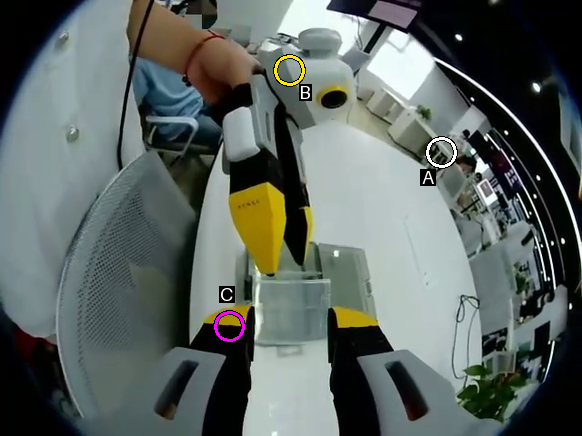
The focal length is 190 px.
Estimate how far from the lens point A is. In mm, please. 2690 mm.
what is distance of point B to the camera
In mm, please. 104 mm.
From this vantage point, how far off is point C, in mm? 78 mm.
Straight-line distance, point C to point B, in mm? 161 mm.
